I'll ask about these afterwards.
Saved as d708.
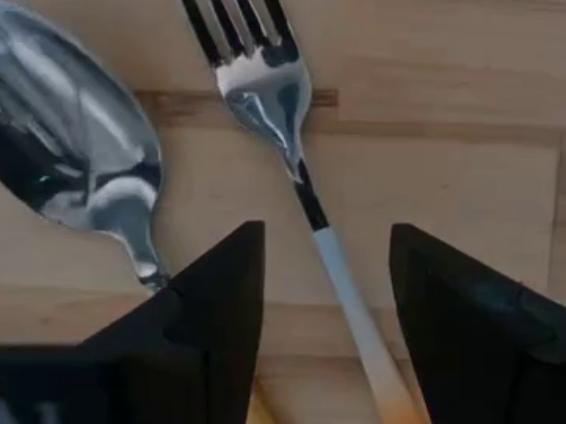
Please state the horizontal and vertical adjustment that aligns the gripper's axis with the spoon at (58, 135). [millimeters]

60 millimetres left / 23 millimetres up.

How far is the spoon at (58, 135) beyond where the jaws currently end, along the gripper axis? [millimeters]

Approximately 8 millimetres.

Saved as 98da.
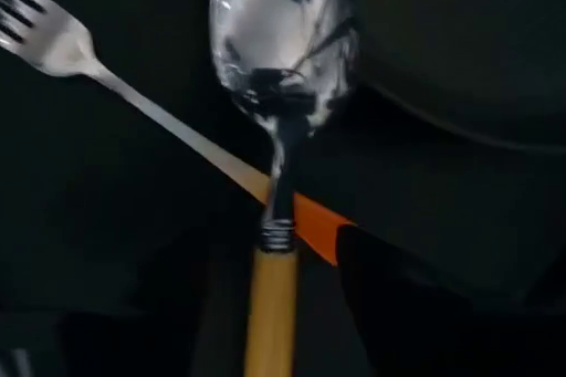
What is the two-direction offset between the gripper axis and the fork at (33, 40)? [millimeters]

84 millimetres left / 59 millimetres up.

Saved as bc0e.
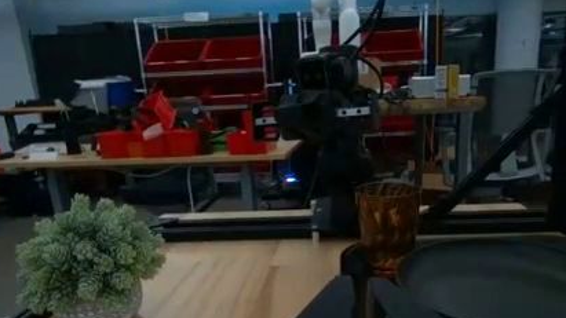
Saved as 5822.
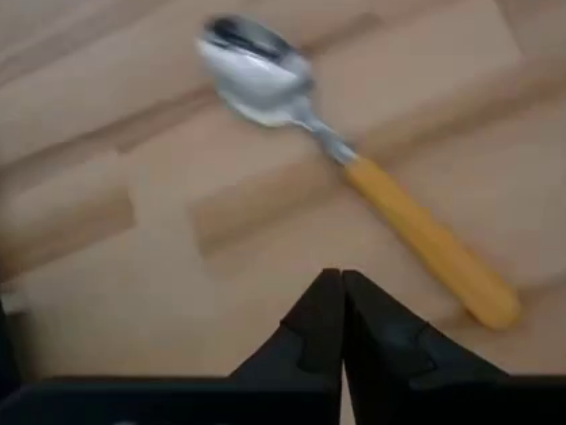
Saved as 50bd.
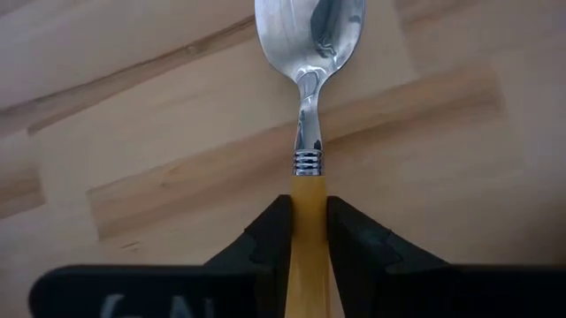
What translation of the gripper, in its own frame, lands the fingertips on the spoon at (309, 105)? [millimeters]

1 millimetre left / 39 millimetres up / 9 millimetres forward.

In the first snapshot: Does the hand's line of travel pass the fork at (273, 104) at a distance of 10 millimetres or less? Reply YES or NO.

NO.

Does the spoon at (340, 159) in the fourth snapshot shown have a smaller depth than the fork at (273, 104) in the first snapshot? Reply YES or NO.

NO.

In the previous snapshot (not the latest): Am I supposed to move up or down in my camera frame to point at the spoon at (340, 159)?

Up.

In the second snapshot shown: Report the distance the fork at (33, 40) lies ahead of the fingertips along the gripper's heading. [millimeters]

Approximately 36 millimetres.

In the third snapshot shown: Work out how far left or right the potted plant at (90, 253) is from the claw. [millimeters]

247 millimetres left.

